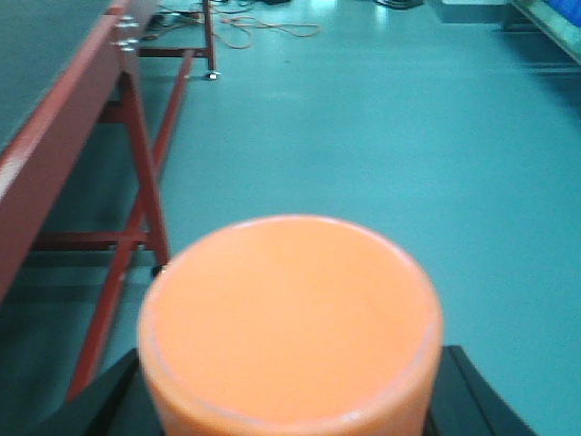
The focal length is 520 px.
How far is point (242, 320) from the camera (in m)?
0.09
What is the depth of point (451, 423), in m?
0.09
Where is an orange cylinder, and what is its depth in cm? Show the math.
Location: (289, 331)
Opposite edges: (141, 362), (437, 362)
Size in the image = 437 - 141 = 296 px
Physical size ≈ 4.8 cm
Depth = focal length · physical size / size in the image = 520 · 4.8 / 296 = 8.4 cm
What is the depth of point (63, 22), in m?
1.02
